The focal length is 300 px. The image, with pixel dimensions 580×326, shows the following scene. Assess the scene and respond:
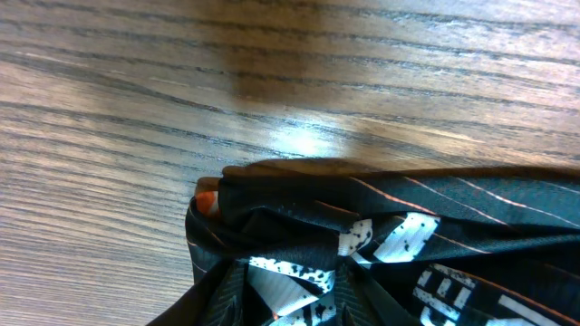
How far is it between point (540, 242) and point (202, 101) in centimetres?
10.4

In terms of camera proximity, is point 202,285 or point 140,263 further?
point 140,263

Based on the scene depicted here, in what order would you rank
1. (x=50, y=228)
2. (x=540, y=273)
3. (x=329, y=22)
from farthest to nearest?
(x=50, y=228) → (x=540, y=273) → (x=329, y=22)

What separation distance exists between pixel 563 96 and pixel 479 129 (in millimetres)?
19

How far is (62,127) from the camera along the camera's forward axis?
80mm

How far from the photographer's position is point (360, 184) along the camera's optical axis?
0.276 feet

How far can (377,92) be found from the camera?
0.232ft

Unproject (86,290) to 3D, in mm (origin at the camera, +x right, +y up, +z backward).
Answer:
(-92, -57, -131)

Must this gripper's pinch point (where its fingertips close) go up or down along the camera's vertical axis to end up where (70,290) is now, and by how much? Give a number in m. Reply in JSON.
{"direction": "down", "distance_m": 0.023}

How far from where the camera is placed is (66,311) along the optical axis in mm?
144

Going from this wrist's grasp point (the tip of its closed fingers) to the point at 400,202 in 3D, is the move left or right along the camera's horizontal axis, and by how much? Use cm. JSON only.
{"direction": "right", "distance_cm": 3.3}

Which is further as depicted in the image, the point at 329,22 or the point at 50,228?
the point at 50,228

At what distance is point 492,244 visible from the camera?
3.39 inches

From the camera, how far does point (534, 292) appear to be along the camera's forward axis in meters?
0.081

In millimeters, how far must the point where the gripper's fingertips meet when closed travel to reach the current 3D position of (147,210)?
51

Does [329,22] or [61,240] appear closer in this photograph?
[329,22]

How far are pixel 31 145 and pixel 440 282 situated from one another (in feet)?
0.421

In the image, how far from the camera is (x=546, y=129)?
0.074 metres

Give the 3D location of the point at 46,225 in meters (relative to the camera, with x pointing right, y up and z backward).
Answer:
(-0.088, -0.022, -0.105)

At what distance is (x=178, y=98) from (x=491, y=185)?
3.47 inches

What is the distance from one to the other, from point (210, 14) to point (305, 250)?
6.2 cm

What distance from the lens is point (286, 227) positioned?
3.37 inches

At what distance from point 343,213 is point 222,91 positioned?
4.6cm

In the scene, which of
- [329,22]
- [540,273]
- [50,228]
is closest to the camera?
[329,22]

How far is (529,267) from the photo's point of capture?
8.5 centimetres

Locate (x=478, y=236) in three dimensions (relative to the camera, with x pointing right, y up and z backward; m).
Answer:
(0.056, -0.022, -0.087)

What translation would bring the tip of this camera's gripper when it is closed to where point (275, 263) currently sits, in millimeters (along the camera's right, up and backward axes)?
(-3, 6, 12)
